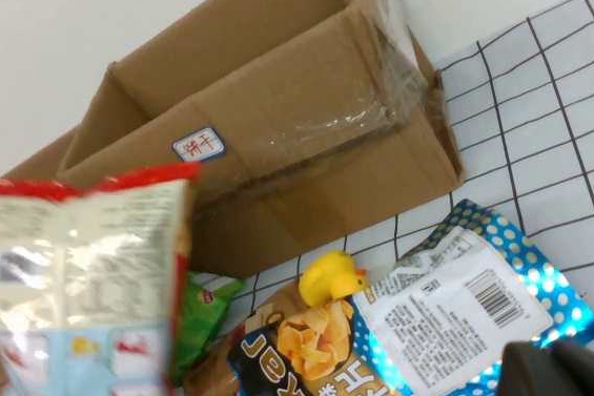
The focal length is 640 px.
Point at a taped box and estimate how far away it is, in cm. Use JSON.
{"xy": [294, 83], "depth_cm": 43.6}
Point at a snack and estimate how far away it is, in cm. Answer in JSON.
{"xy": [476, 288], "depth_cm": 38.0}
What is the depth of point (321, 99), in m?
0.444
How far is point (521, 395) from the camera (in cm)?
10.3
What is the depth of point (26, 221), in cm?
39.8
